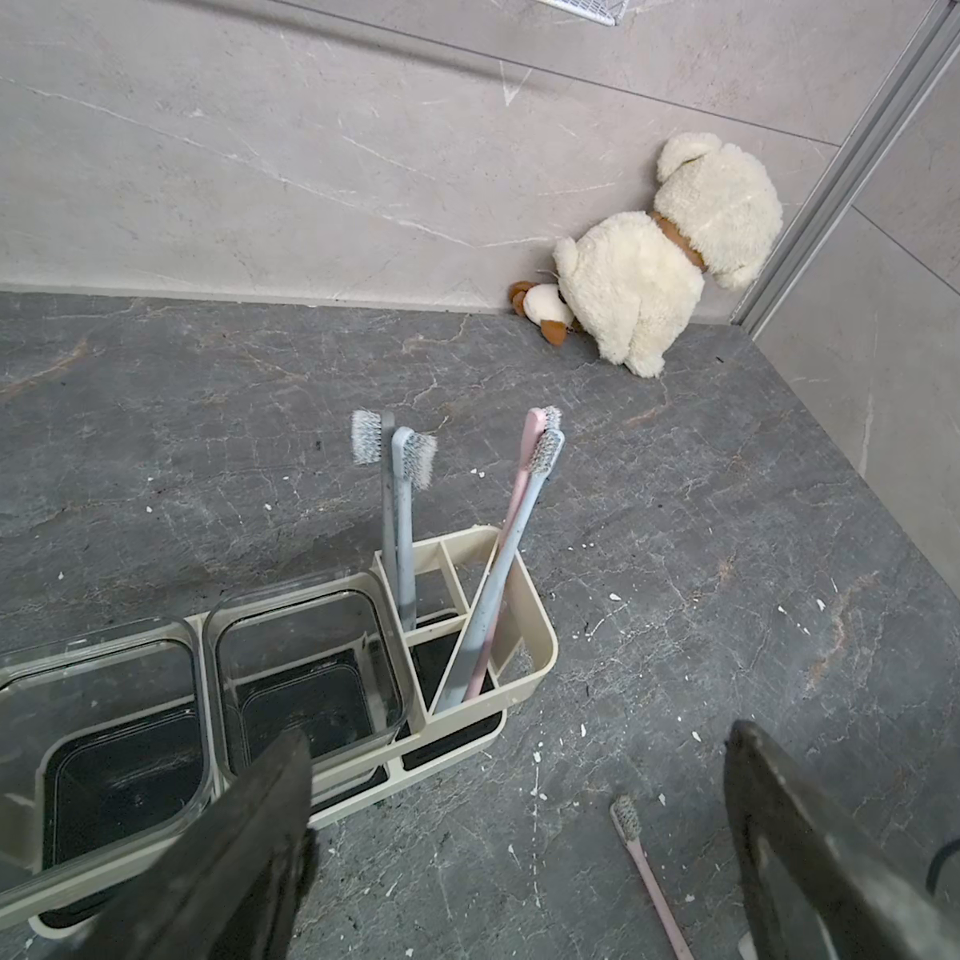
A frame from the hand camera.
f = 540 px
From where this photo was taken, how far away is the pink brush at (x=540, y=422)? Give it in millimetres. No need to be exact. Number only.
=> 260
Find the left/right offset of the pink brush at (x=540, y=422) relative to the tips of the gripper. Give it in millimetres. No need to be exact.
=> 10 right
